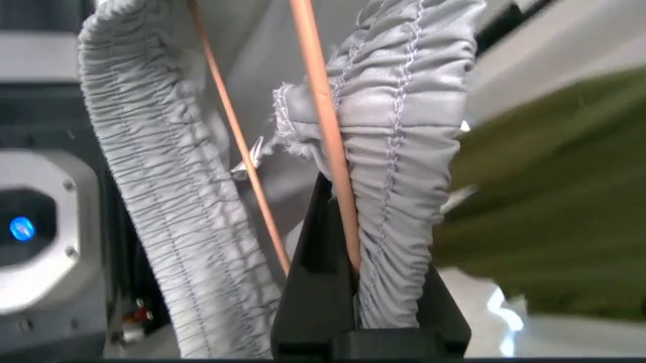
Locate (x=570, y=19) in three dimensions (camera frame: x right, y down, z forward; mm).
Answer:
(779, -504, 999)

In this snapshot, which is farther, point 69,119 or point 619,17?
point 619,17

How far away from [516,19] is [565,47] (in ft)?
2.37

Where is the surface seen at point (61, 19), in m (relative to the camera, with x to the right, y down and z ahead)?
(-0.263, -0.163, 0.324)

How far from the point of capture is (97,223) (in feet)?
0.99

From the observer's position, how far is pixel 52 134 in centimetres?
31.2

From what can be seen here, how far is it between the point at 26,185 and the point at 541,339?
1479 mm

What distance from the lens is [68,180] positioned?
0.29 meters

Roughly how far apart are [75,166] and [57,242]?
72mm

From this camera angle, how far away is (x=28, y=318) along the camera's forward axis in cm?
26.9

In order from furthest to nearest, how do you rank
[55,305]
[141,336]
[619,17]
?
1. [619,17]
2. [141,336]
3. [55,305]

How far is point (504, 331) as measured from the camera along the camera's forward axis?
48.24 inches

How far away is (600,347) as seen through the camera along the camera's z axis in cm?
99.3

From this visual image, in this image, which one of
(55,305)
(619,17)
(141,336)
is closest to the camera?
(55,305)

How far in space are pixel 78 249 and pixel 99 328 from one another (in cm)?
7.1

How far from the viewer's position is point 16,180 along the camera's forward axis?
28.1 centimetres

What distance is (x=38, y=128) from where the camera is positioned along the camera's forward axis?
31.0cm

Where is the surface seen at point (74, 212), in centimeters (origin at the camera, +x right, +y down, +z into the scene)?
(-22.1, 2.8, 28.7)

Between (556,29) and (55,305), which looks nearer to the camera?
(55,305)

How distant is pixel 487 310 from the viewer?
1.22 m

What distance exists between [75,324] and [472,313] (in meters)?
1.27

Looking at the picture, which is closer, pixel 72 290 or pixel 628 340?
pixel 72 290

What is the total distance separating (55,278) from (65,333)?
0.05m
